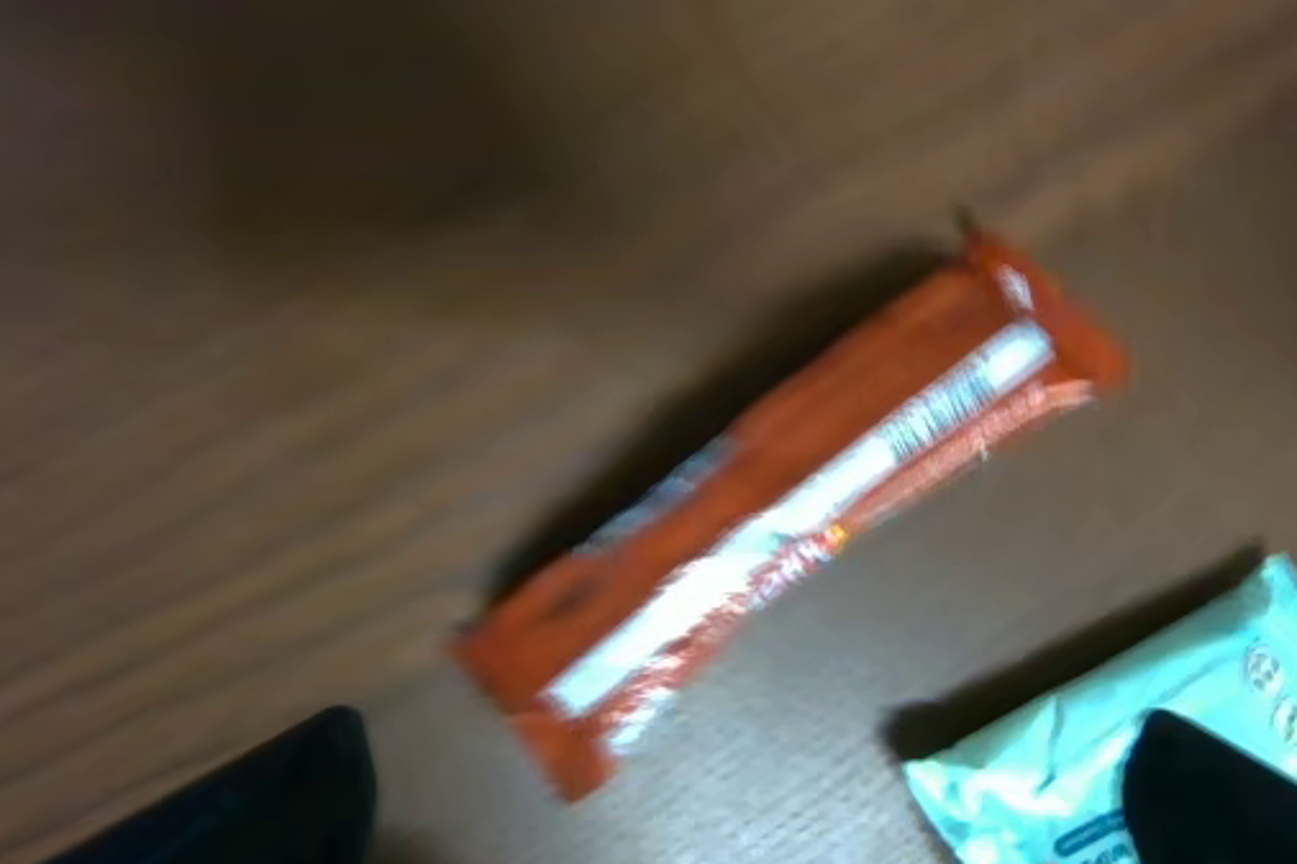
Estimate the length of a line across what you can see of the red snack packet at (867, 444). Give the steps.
Physical size ≈ 16.8 cm
Endpoints: (512, 721), (1060, 295)
Size in the image = sqrt((1060 - 512)^2 + (721 - 295)^2) = 694 px
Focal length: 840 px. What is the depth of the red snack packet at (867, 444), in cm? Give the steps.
Distance = focal length * physical size / size in the image = 840 * 16.8 / 694 = 20.3 cm
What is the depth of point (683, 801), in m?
0.22
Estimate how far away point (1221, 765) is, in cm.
7.7
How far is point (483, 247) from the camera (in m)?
0.20
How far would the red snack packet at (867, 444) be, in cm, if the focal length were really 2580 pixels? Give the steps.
Distance = focal length * physical size / size in the image = 2580 * 16.8 / 694 = 62.5 cm
